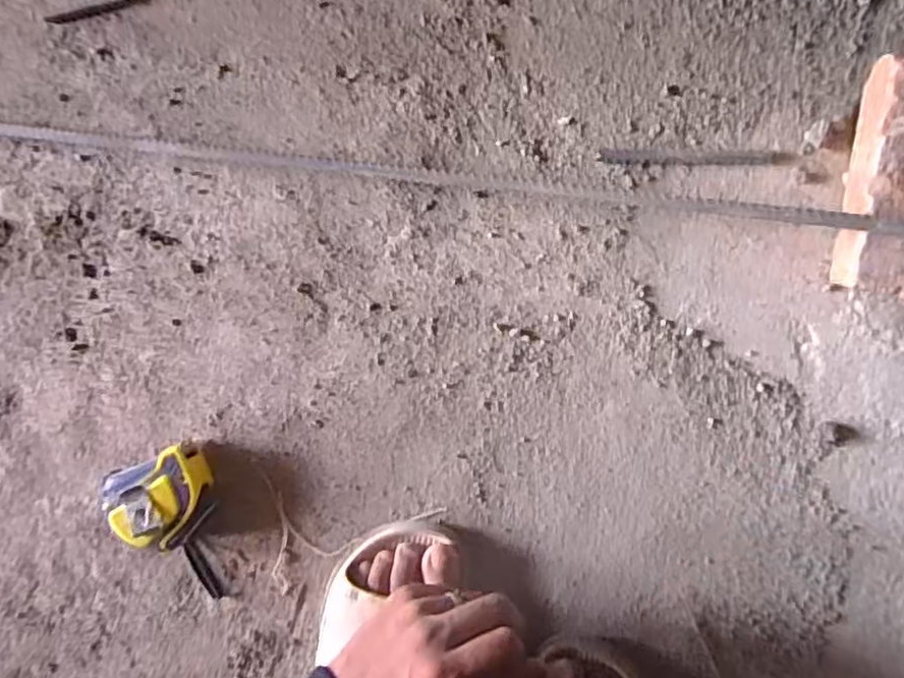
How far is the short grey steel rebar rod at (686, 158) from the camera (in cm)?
45.2
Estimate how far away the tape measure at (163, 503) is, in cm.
48.8
